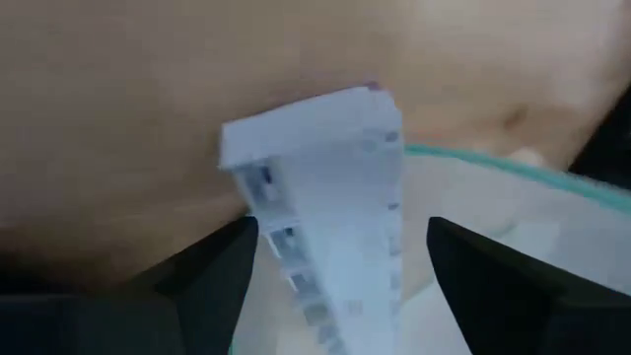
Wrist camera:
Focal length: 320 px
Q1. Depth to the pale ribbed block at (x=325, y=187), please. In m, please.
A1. 0.109

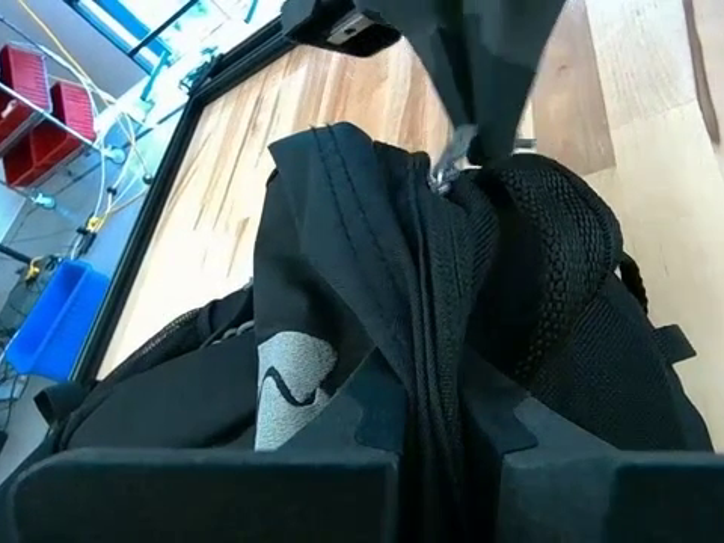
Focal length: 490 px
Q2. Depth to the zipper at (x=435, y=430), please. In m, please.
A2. 0.077

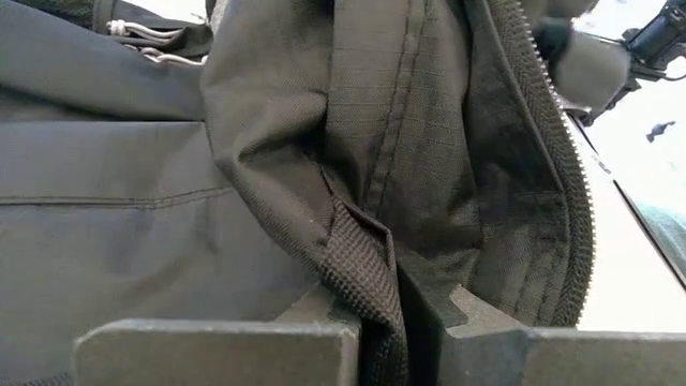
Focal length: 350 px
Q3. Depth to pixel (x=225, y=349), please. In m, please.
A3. 0.035

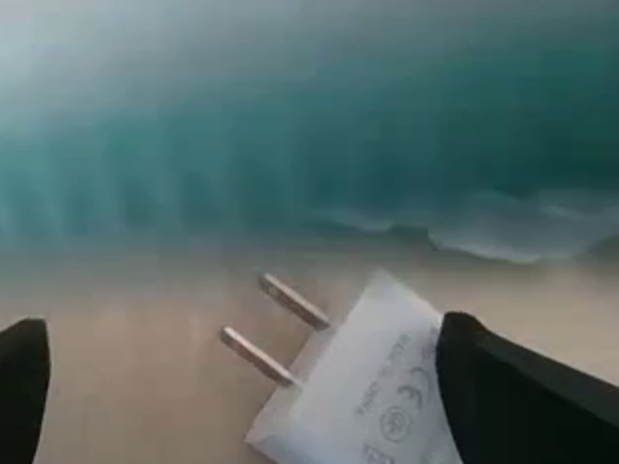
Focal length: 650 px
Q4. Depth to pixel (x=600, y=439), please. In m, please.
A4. 0.077

